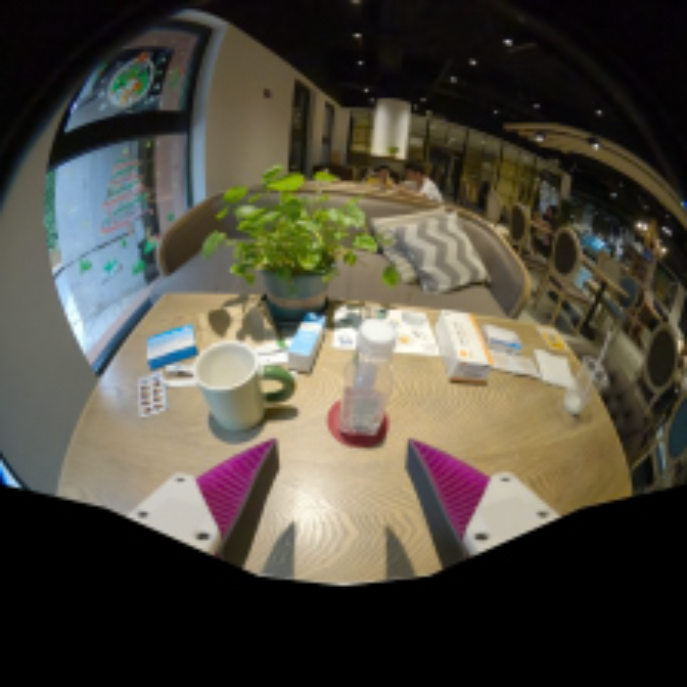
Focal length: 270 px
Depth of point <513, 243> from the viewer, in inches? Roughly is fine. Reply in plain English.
The depth of point <513, 243> is 94 inches.
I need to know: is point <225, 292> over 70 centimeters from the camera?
Yes
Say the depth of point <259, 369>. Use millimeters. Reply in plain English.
Point <259, 369> has a depth from the camera of 316 millimeters.
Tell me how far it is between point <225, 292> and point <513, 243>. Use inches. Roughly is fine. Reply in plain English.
Taking depth into account, point <225, 292> and point <513, 243> are 114 inches apart.
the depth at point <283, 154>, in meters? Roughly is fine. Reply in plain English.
From the viewpoint of this photo, point <283, 154> is 2.66 meters away.
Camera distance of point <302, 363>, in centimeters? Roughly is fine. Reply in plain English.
From where the picture was taken, point <302, 363> is about 42 centimeters away.
